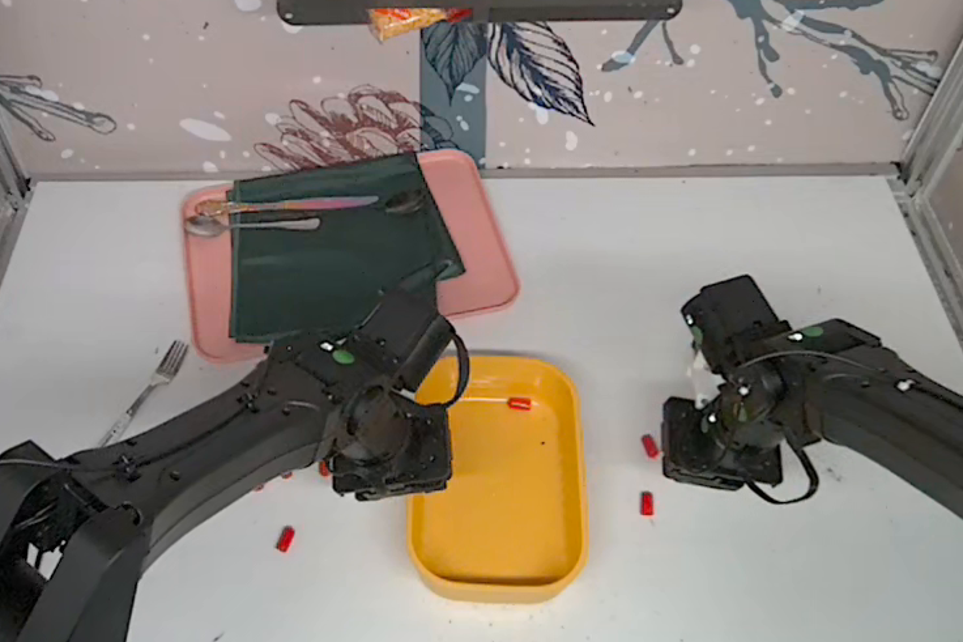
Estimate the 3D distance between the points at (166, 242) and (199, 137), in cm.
15.8
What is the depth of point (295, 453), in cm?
59.4
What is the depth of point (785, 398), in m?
0.669
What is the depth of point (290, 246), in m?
1.160
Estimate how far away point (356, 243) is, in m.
1.162
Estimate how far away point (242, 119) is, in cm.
122.3
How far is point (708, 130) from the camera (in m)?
1.236
